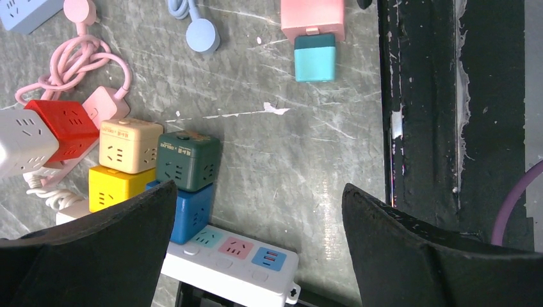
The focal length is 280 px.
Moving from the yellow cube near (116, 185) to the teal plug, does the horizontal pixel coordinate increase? yes
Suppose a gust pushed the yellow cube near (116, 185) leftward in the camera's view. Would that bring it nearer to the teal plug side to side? no
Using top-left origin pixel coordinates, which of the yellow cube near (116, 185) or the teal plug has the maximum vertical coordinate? the yellow cube
